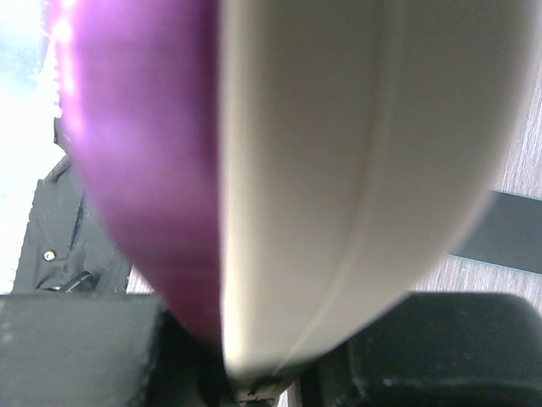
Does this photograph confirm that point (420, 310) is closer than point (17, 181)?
Yes

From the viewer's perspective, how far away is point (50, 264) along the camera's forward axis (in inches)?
12.28

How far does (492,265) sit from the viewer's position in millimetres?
319

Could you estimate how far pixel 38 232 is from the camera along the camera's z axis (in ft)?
1.026

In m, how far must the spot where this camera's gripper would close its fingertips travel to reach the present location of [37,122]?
0.291

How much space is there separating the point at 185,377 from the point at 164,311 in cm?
1.4

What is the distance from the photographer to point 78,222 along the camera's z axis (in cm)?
31.4

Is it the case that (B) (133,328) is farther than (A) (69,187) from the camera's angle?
No

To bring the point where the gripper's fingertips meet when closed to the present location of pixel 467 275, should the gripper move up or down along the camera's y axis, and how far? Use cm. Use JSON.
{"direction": "down", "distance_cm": 5.2}

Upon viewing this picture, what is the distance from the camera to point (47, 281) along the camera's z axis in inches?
12.18

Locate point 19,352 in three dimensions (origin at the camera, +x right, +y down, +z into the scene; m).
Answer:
(-0.023, 0.014, 0.030)

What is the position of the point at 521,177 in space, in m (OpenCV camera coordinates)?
(0.243, -0.025, 0.320)

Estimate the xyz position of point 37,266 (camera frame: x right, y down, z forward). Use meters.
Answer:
(-0.223, 0.060, 0.311)

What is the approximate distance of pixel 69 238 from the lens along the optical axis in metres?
0.313

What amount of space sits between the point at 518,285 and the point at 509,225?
0.060m

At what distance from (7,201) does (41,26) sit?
0.557 feet

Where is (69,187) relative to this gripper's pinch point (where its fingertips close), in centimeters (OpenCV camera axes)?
(-19.1, -3.3, 16.4)

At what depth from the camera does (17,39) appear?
12.35 inches

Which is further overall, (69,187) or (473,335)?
(69,187)

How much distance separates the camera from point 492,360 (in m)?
0.030

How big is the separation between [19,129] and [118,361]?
1.225ft

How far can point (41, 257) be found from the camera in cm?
31.2

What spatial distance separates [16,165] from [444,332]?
0.387m

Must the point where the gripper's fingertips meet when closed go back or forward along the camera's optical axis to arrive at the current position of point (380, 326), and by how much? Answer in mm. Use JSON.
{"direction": "back", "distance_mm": 117}

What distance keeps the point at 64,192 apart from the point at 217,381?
317 mm
